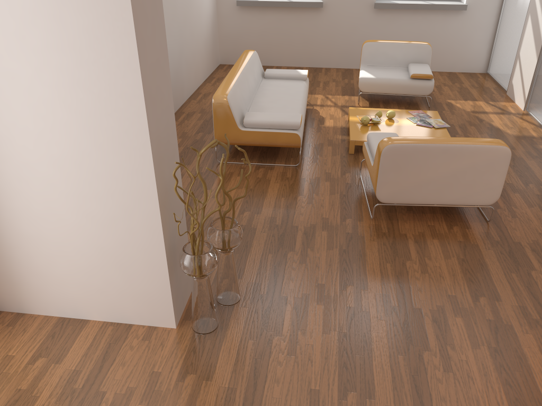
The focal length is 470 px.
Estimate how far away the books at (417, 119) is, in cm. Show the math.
Edges: (407, 118), (431, 118)
Real span ≈ 26.4 cm
Span in pixels = 431 − 407 = 24 px
Depth = focal length × real span / span in pixels = 470 × 26.4 / 24 = 517.0 cm
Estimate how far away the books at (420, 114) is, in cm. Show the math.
Edges: (408, 111), (431, 118)
Real span ≈ 27.1 cm
Span in pixels = √((431 − 408)² + (118 − 111)²) = 24 px
Depth = focal length × real span / span in pixels = 470 × 27.1 / 24 = 530.7 cm
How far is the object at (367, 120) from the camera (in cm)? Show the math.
Edges: (359, 120), (380, 119)
Real span ≈ 23.3 cm
Span in pixels = √((380 − 359)² + (120 − 119)²) = 21 px
Depth = focal length × real span / span in pixels = 470 × 23.3 / 21 = 521.5 cm
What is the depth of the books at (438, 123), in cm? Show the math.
Edges: (423, 119), (449, 126)
Real span ≈ 28.7 cm
Span in pixels = √((449 − 423)² + (126 − 119)²) = 27 px
Depth = focal length × real span / span in pixels = 470 × 28.7 / 27 = 499.6 cm
